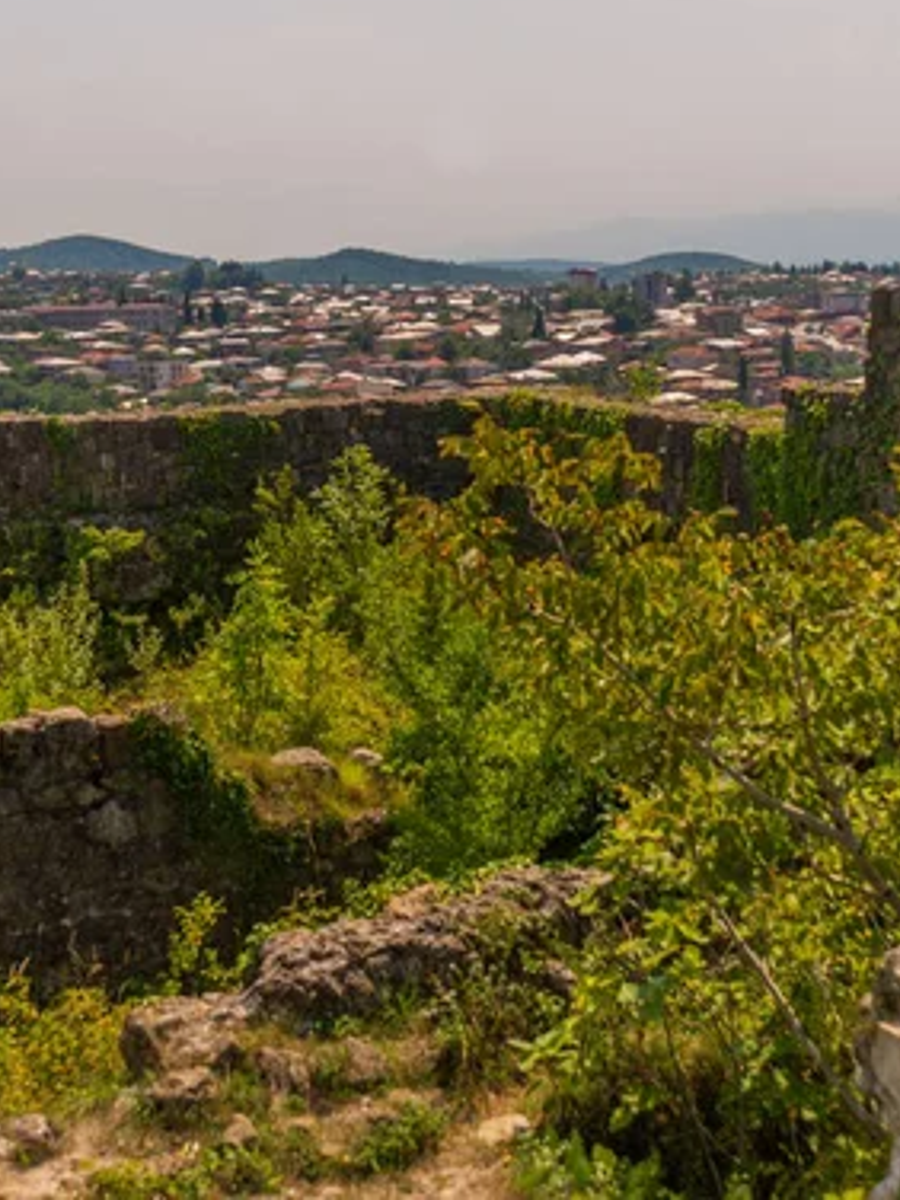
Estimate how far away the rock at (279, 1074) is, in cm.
605.5
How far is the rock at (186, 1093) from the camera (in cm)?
586.1
